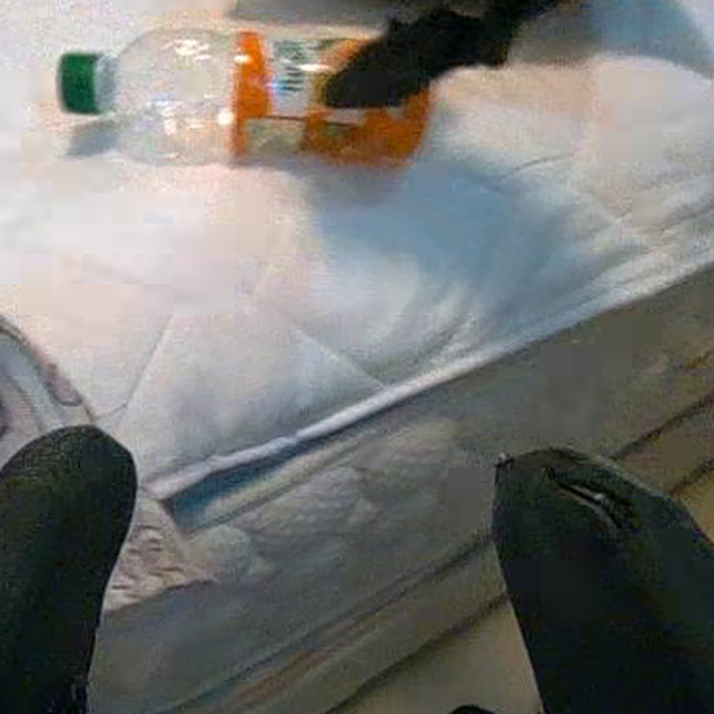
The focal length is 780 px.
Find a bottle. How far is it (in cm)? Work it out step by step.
Pixel: (189, 96)
Opposite edges: (244, 33), (244, 159)
Apparent size = 159 - 33 = 126 px
True size ≈ 5.9 cm
Distance from the camera = focal length × true size / apparent size = 780 × 5.9 / 126 = 36.5 cm
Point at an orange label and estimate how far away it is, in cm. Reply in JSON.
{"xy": [283, 73], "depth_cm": 36.6}
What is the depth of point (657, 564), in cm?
7.0
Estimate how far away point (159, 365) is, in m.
0.35
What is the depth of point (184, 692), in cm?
48.5
